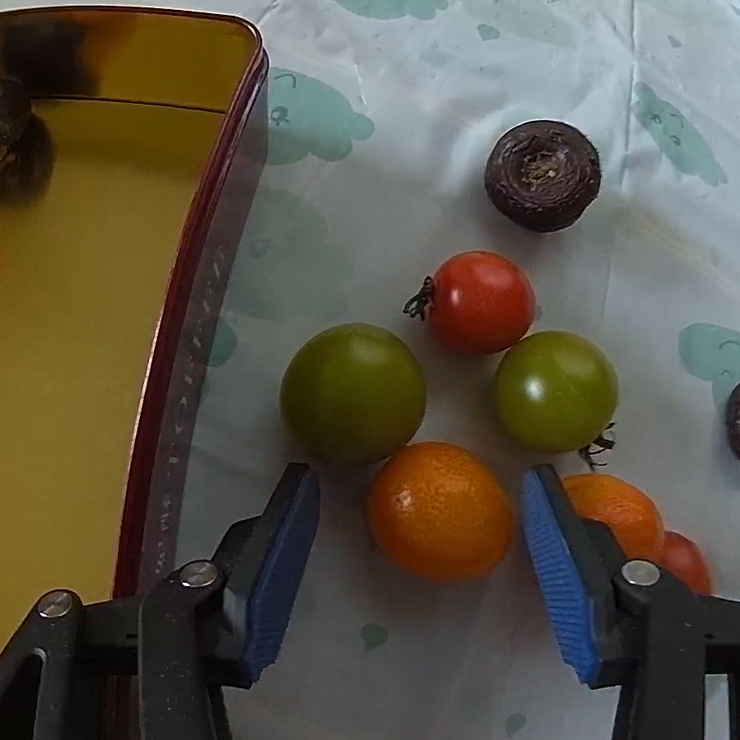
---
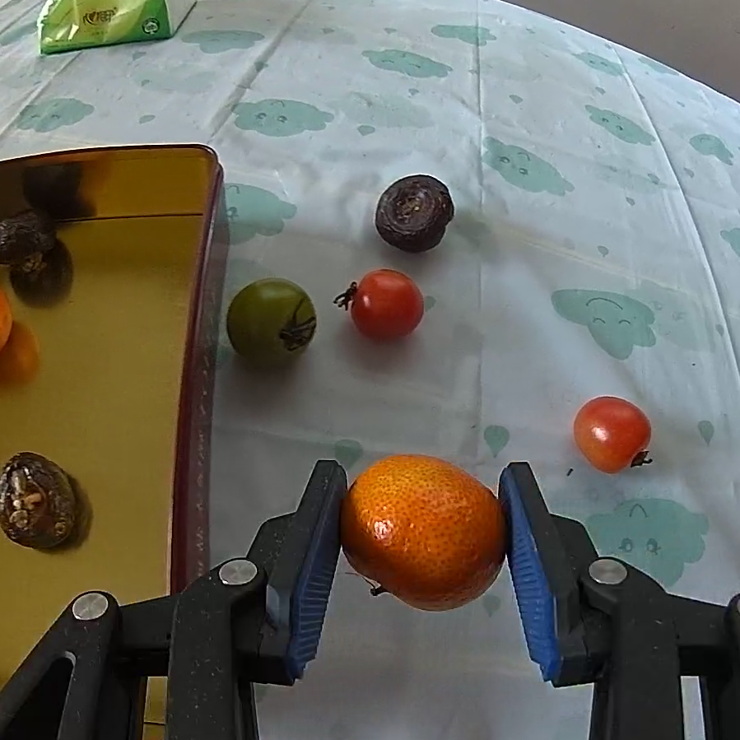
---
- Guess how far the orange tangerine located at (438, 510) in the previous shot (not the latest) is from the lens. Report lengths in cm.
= 11.6
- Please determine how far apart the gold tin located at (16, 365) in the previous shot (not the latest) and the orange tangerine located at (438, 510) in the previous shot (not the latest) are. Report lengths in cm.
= 13.6
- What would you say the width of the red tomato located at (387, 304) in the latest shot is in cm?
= 3.3
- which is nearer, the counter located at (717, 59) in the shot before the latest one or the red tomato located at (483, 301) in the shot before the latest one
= red tomato
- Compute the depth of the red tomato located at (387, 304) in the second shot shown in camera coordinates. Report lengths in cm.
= 21.4
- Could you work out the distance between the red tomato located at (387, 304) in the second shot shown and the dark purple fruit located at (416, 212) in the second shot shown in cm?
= 5.9
